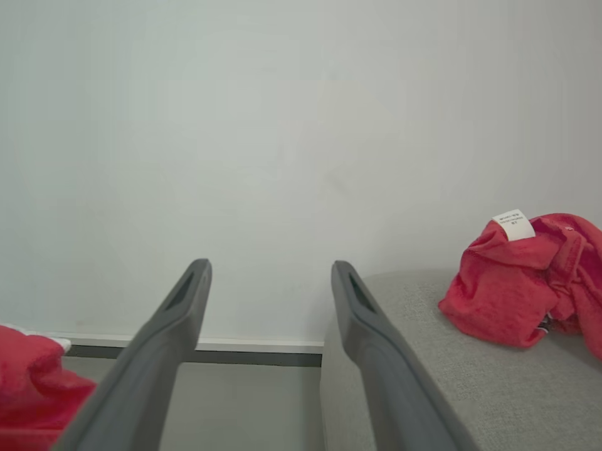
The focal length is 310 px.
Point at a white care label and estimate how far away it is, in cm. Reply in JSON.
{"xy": [518, 227], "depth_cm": 26.4}
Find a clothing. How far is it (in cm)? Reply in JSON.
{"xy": [543, 282], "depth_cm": 26.1}
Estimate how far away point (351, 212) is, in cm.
55.0
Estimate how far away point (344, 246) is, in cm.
58.0
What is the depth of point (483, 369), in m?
0.266
